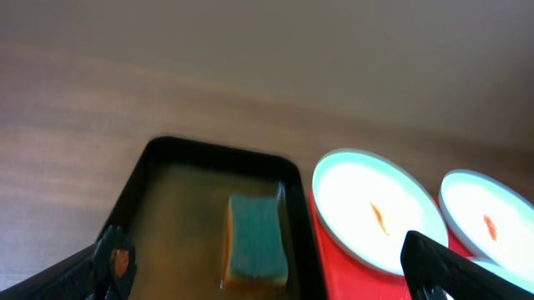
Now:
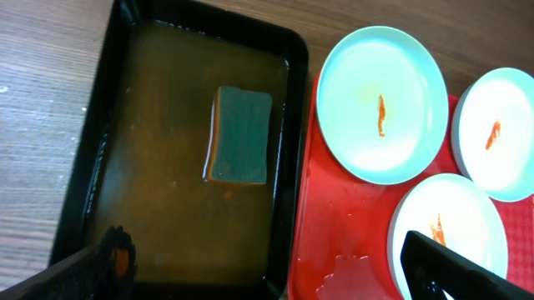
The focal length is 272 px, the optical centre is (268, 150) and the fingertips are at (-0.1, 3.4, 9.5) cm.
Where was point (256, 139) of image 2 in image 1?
[269, 233]
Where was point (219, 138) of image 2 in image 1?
[234, 235]
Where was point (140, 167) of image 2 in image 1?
[152, 277]
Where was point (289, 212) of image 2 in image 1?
out of view
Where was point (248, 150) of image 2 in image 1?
[264, 243]
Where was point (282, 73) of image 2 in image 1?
[280, 195]
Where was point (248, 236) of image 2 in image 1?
out of view
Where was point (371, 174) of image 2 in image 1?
[390, 266]
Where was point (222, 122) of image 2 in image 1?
[235, 221]
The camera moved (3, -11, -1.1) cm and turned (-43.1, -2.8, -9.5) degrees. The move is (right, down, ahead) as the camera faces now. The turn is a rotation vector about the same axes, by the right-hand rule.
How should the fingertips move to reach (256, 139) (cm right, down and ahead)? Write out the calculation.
Match in image 1: (269, 233)
Lens distortion: small
Without the rotation = (269, 233) rotated by (43.1, 2.8, 9.5) degrees = (287, 18)
Disparity in y = 18 − 139 = -121 px
Pixels from centre = 18 − 150 = -132 px
Depth = (focal length × move down − pixels from centre × move ahead) / disparity = (272 × (-11) − (-132) × (-1.1)) / (-121) = (-2992 − 145.2) / (-121) = -3137.2 / (-121) = 25.9 cm
Right of the camera = (x − centre x) × depth / focal length = (256 − 268) × 25.9 / 272 = -1.1 cm
Down from the camera = (y − centre y) × depth / focal length = (139 − 150) × 25.9 / 272 = -1.0 cm
From the fingertips = (right, down, depth) − fingertips = (-1.1, -1.0, 25.9) − (-0.1, 3.4, 9.5) = (-1.0, -4.4, 16.4) cm
Between the fingers? no
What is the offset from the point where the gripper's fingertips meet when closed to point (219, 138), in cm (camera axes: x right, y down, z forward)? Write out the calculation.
Match in image 1: (234, 235)
Lens distortion: small
Without the rotation = (234, 235) rotated by (43.1, 2.8, 9.5) degrees = (250, 13)
Disparity in y = 13 − 138 = -125 px
Pixels from centre = 13 − 150 = -137 px
Depth = (focal length × move down − pixels from centre × move ahead) / disparity = (272 × (-11) − (-137) × (-1.1)) / (-125) = (-2992 − 150.7) / (-125) = -3142.7 / (-125) = 25.1 cm
Right of the camera = (x − centre x) × depth / focal length = (219 − 268) × 25.1 / 272 = -4.5 cm
Down from the camera = (y − centre y) × depth / focal length = (138 − 150) × 25.1 / 272 = -1.1 cm
From the fingertips = (right, down, depth) − fingertips = (-4.5, -1.1, 25.1) − (-0.1, 3.4, 9.5) = (-4.4, -4.5, 15.6) cm
Between the fingers? no
